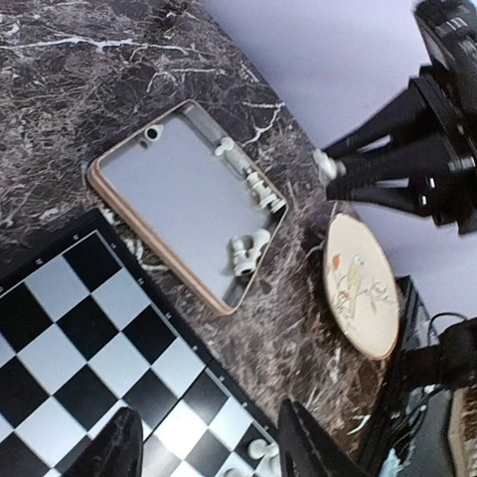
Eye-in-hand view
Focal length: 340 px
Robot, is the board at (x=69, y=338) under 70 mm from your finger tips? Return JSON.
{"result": false}
